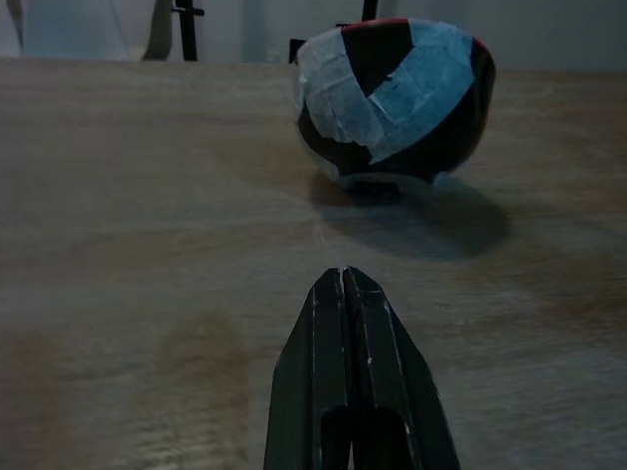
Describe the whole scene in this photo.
A dark bowl partly covered with pale strips sits near the far edge of a wooden table. The closed tip of a black gripper points toward it from the bottom of the view. The lighting is dim, and a few blurry dark and pale shapes stand in the background.

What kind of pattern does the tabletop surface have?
The tabletop has a streaky wood-grain pattern.

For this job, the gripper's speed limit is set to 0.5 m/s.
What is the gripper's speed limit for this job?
The gripper's speed limit is 0.5 m/s.

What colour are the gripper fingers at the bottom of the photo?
Black

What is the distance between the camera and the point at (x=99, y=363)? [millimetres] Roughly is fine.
Approx. 121 mm

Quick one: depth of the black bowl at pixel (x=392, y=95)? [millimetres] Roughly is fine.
Approx. 172 mm

